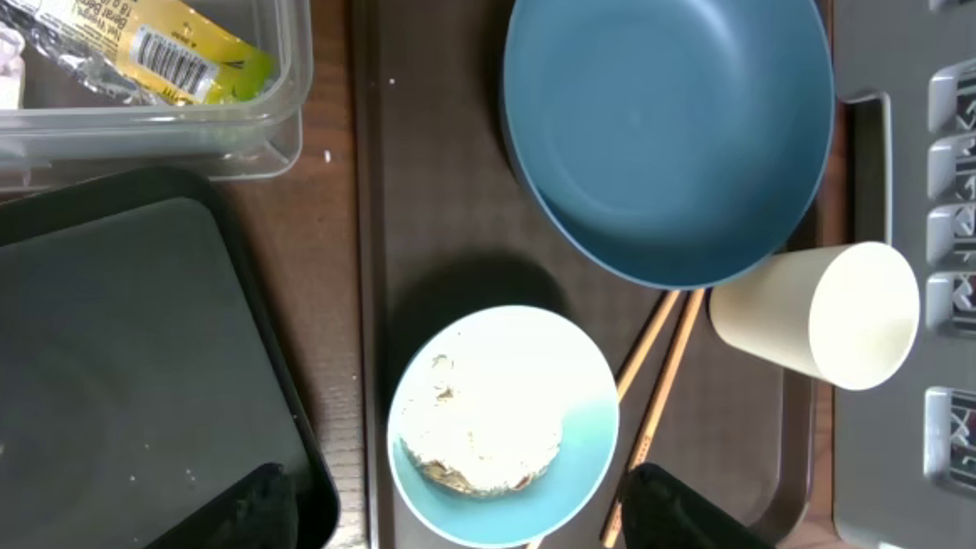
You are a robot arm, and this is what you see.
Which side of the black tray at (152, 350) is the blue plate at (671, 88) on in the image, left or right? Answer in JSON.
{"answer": "right"}
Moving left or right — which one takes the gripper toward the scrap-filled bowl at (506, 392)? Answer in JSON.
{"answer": "right"}
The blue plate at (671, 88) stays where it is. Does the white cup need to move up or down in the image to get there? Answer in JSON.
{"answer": "up"}
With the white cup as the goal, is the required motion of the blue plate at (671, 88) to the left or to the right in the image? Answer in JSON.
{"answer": "right"}
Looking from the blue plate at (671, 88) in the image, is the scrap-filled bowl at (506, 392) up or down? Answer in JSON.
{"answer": "down"}
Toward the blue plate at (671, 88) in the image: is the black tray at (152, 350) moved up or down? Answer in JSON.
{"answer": "up"}
